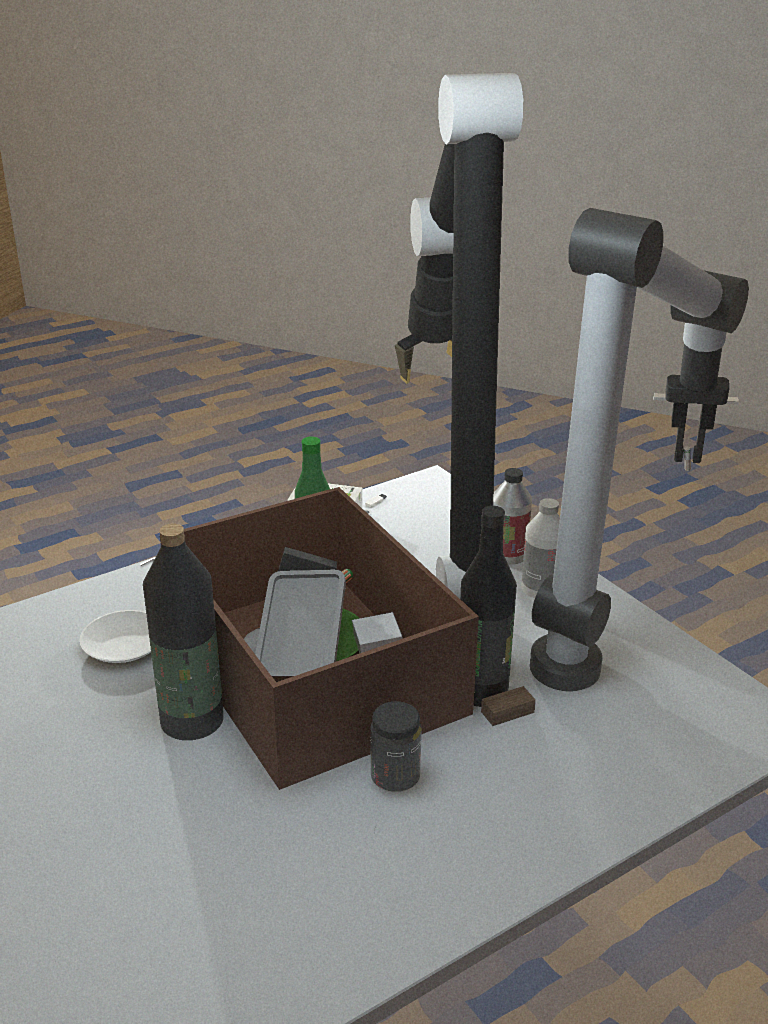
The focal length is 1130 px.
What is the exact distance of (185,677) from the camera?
1485 mm

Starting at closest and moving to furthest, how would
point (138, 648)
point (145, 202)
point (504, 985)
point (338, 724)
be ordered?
point (338, 724), point (138, 648), point (504, 985), point (145, 202)

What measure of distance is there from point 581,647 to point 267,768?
0.48 m

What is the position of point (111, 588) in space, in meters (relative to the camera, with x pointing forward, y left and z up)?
(1.852, 0.447, -0.125)

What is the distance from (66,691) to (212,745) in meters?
0.25

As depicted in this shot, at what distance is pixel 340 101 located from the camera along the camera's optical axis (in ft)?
14.00

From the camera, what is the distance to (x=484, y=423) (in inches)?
61.58

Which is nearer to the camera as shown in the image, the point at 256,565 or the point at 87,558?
the point at 256,565

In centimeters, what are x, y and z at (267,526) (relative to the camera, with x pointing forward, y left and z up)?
(175.6, 18.1, -2.3)

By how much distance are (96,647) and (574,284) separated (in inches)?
117.79

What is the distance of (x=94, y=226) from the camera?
16.322ft

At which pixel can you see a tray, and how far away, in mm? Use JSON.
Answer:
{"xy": [300, 621], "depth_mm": 1586}

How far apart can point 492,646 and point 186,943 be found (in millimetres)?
555

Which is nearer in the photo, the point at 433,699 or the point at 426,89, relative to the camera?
the point at 433,699

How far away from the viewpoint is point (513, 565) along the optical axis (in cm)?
191.6

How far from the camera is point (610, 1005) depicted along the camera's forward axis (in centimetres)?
215.4

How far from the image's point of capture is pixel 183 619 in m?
1.44

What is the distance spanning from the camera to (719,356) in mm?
1696
